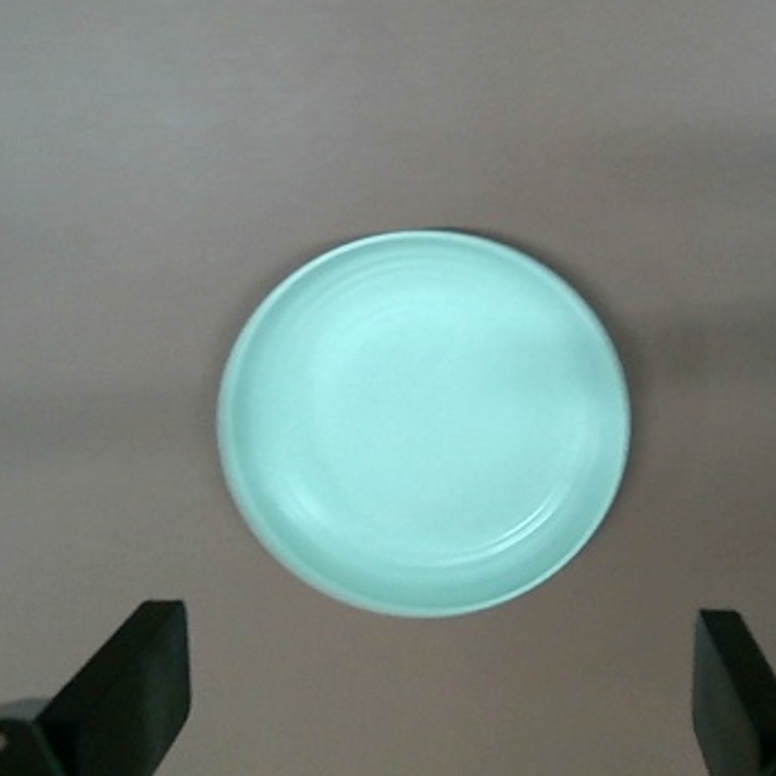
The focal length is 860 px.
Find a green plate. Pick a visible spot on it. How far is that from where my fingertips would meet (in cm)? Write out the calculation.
Where the fingertips would meet: pixel (442, 651), depth ≈ 16.4 cm
Green plate: pixel (423, 403), depth ≈ 44.7 cm
Ahead = object depth - fingertip depth = 44.7 - 16.4 = 28.3 cm
Right of the fingertips ≈ -2.7 cm
Down from the fingertips ≈ -2.2 cm
Straight-line distance = sqrt(ahead^2 + right^2 + down^2) = sqrt(28.3^2 + (-2.7)^2 + (-2.2)^2) = 28.5 cm
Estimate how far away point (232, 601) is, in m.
0.474
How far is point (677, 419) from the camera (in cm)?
45.5
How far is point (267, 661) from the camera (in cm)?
48.2
